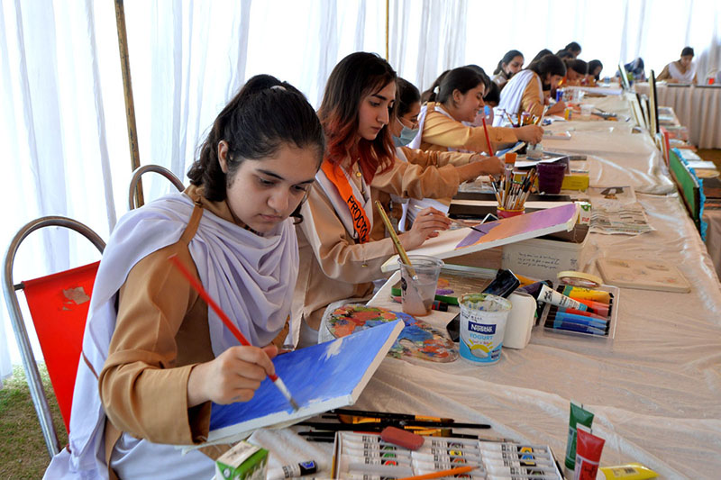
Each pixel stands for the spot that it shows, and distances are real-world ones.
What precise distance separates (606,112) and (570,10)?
4897 mm

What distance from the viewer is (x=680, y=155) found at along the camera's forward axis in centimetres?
338

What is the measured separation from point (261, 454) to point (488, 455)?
31 cm

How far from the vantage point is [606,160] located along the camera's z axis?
301 centimetres

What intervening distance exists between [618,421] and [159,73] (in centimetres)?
177

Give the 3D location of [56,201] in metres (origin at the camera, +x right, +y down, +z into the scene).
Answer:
(-0.91, -0.12, 1.74)

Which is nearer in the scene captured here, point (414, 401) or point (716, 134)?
point (414, 401)

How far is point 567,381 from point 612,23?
9585 millimetres

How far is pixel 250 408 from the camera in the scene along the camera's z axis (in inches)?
31.4

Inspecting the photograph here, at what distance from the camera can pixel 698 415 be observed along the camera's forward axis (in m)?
0.90

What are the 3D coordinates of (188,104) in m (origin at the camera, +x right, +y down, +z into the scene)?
(-0.62, -0.49, 2.12)

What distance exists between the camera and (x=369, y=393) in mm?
918

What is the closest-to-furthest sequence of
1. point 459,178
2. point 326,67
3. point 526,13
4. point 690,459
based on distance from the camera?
point 690,459
point 459,178
point 326,67
point 526,13

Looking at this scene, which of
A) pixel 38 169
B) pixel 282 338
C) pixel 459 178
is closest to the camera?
pixel 282 338

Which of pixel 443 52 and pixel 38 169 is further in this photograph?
pixel 443 52

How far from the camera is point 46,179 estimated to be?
1.71m

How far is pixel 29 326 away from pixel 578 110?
4481 millimetres

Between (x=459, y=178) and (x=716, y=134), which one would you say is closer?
(x=459, y=178)

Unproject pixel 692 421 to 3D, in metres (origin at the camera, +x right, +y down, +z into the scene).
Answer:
(0.49, 0.26, 0.85)

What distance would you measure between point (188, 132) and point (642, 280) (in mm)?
1619

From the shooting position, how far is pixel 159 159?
2.07 meters

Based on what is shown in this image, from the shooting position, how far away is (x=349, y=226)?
163 cm

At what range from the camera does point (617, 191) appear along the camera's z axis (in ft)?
7.82
